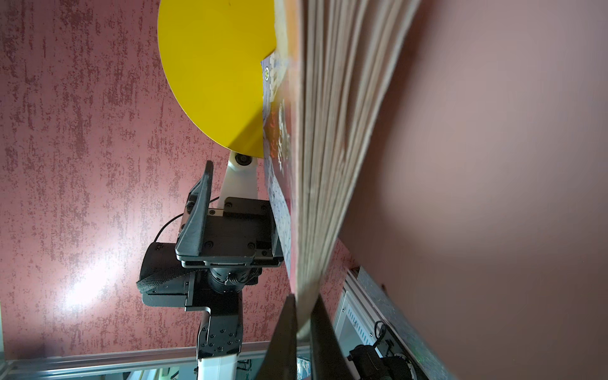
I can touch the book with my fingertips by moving 0.8 cm to the right, 8.8 cm up and 0.3 cm back.
